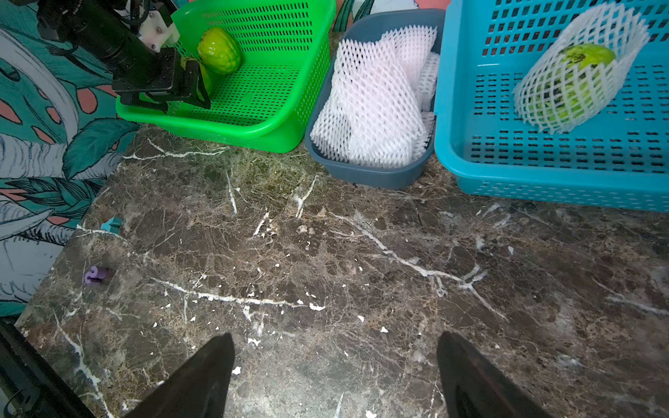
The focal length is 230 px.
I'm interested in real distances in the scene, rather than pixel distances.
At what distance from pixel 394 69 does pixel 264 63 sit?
1.063 ft

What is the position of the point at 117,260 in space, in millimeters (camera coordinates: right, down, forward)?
(-384, 76, 421)

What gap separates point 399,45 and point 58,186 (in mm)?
705

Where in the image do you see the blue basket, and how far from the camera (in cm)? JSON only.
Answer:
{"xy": [543, 180], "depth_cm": 17.7}

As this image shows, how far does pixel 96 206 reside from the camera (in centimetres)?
48.7

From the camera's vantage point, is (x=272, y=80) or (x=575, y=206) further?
(x=272, y=80)

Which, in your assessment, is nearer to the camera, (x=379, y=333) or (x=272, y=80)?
(x=379, y=333)

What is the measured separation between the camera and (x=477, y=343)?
0.242m

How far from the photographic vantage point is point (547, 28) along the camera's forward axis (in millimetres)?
292

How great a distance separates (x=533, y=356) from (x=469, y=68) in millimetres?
336

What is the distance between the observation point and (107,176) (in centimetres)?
55.8

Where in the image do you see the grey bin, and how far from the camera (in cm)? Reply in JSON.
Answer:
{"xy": [369, 174], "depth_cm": 28.3}

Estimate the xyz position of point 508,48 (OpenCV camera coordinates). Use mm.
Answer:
(241, -211, 319)

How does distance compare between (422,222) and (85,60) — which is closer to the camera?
(422,222)

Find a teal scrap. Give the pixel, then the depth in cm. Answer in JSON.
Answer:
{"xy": [113, 224], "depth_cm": 44.1}

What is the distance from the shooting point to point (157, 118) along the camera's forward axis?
0.355 metres

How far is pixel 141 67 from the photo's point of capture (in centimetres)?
33.2

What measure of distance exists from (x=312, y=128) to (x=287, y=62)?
238 millimetres

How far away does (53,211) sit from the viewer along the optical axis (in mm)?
492

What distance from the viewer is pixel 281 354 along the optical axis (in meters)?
0.290

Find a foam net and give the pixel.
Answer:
(575, 72)
